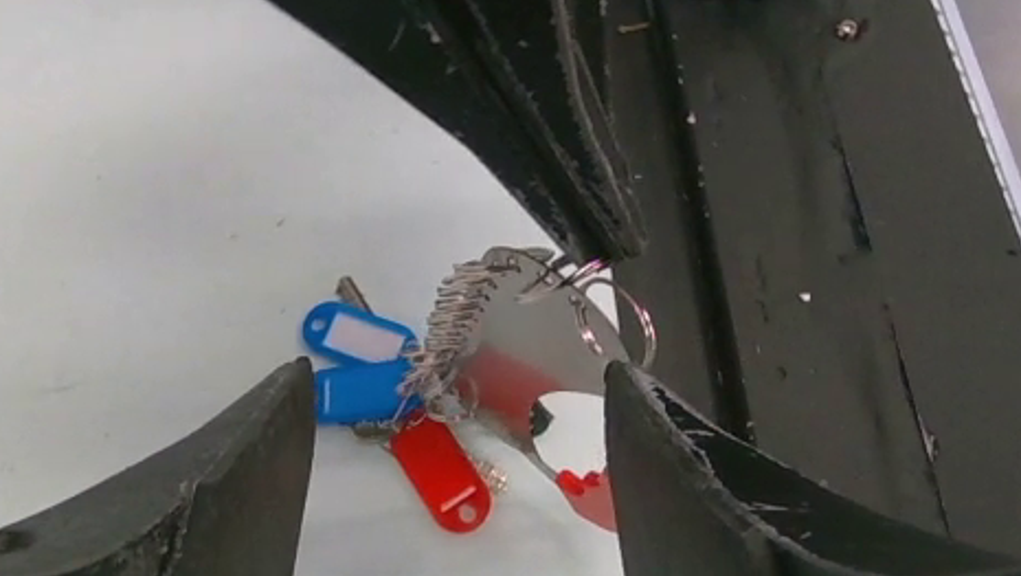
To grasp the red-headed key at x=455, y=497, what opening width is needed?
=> 2.1 centimeters
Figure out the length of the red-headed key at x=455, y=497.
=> 4.4 centimeters
